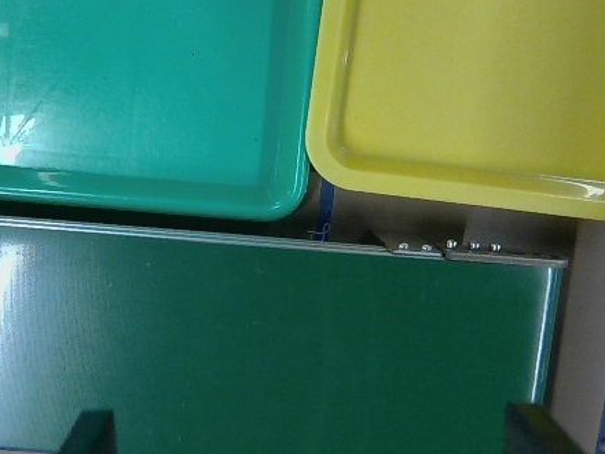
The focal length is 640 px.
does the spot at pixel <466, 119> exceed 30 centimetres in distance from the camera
yes
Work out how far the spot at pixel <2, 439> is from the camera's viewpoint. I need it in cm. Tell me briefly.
It's 42 centimetres away.
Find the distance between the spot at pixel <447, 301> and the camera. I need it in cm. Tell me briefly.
It's roughly 42 centimetres from the lens.
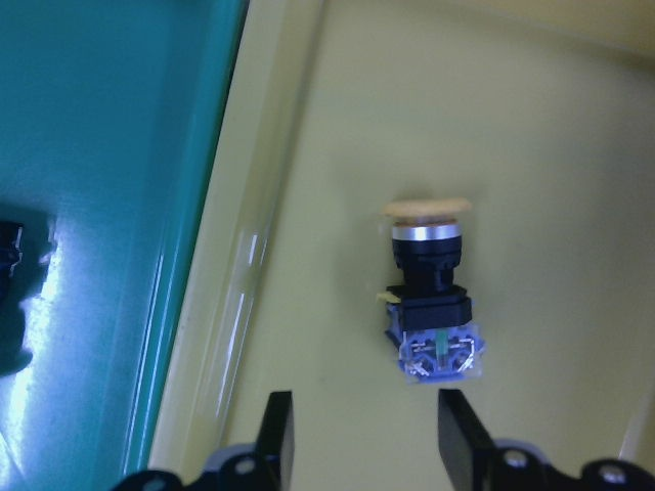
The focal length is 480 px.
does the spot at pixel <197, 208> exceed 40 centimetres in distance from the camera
no
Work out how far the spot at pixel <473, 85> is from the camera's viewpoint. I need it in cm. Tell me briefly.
It's 22 centimetres away.
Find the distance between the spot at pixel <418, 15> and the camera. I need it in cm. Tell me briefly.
It's roughly 22 centimetres from the lens.
